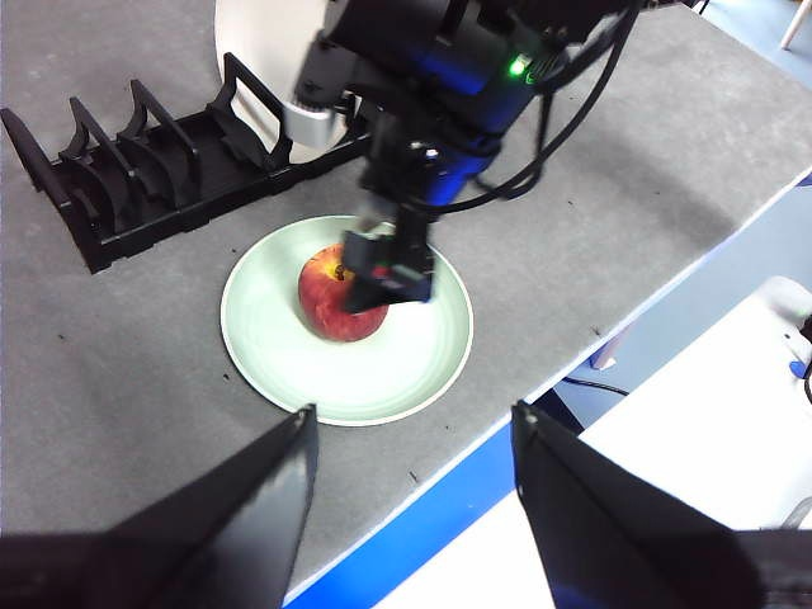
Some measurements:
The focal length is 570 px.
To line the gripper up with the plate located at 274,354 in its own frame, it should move 109mm left and 120mm down.
